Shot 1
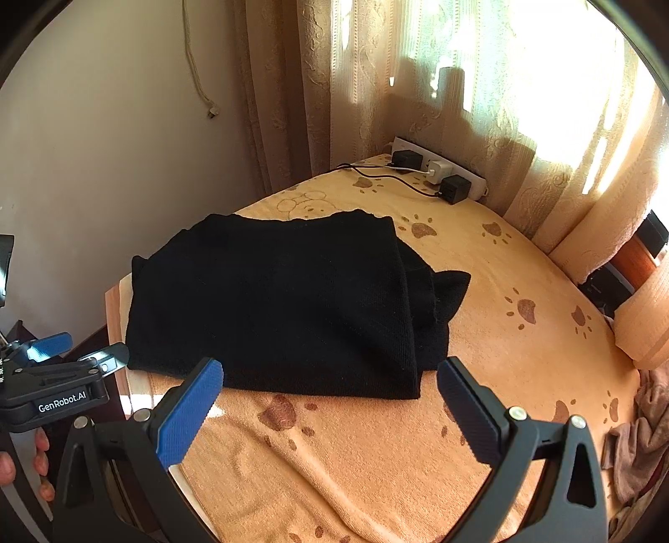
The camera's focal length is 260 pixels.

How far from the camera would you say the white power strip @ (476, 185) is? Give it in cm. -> about 41.2 cm
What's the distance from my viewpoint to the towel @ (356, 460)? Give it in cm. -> about 19.4 cm
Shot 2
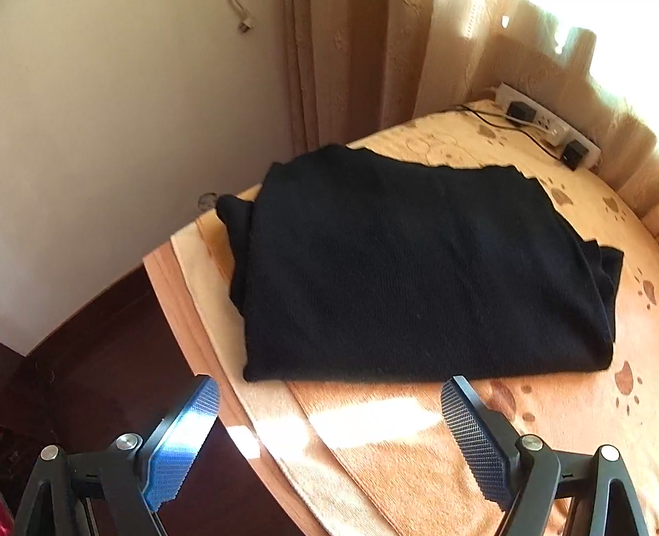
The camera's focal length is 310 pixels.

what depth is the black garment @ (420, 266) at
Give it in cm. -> about 23.7 cm
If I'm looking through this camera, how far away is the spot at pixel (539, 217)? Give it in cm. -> about 27.8 cm
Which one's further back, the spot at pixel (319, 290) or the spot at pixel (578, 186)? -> the spot at pixel (578, 186)
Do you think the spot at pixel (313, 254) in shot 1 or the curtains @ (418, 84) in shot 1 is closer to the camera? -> the spot at pixel (313, 254) in shot 1
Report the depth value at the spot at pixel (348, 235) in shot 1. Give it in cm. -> about 33.1 cm
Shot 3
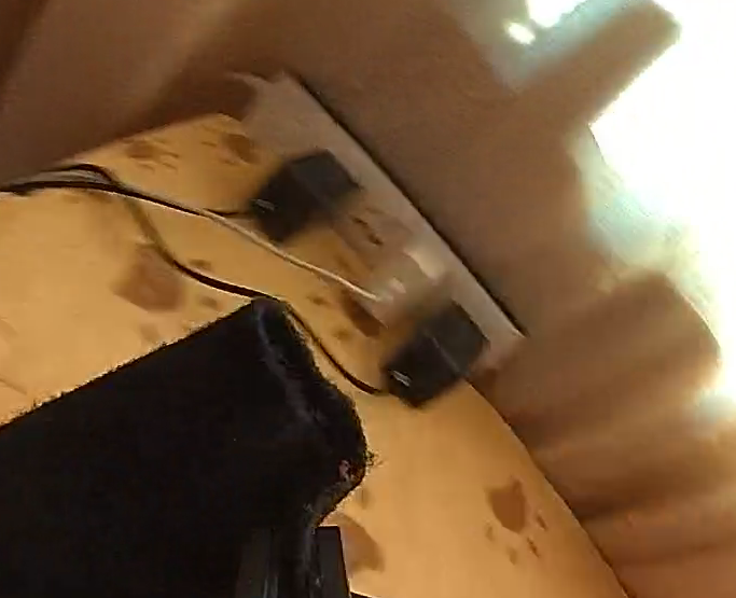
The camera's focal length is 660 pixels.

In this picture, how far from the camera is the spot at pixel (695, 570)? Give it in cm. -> about 40.6 cm
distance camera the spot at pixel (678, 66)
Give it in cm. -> about 32.5 cm
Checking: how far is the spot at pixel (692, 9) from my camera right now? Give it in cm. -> about 30.7 cm
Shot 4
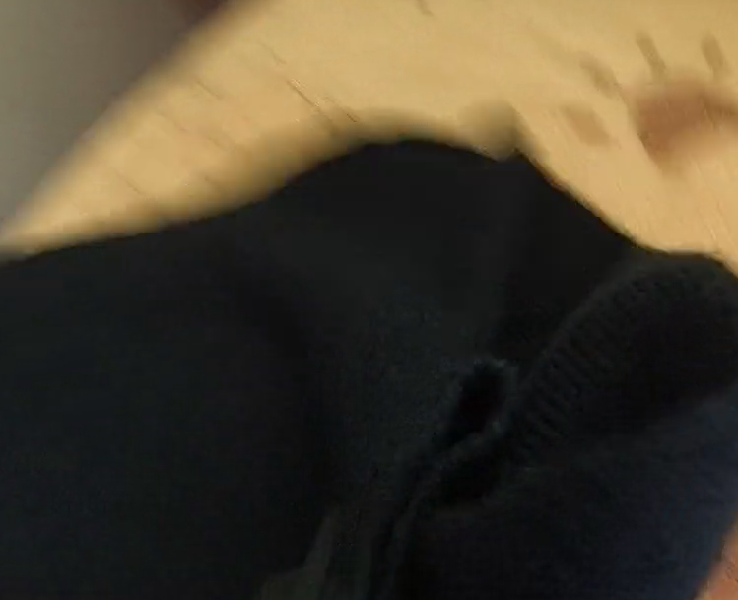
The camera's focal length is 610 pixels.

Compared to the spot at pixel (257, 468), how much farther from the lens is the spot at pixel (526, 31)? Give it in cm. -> about 14.3 cm
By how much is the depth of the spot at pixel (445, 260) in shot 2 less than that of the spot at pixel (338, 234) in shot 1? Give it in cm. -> 9.3 cm
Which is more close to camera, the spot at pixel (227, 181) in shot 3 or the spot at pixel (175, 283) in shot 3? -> the spot at pixel (175, 283) in shot 3
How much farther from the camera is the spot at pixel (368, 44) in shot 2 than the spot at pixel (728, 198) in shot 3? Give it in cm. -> 21.9 cm
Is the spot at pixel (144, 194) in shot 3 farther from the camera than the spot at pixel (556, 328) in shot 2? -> yes
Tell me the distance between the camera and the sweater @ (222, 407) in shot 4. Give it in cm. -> about 19.9 cm
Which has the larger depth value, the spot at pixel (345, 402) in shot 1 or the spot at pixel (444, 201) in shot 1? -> the spot at pixel (444, 201) in shot 1
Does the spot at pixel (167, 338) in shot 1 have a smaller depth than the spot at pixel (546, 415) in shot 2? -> no
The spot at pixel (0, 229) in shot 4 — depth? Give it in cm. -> about 75.3 cm
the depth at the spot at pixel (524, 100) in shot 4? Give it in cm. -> about 28.7 cm
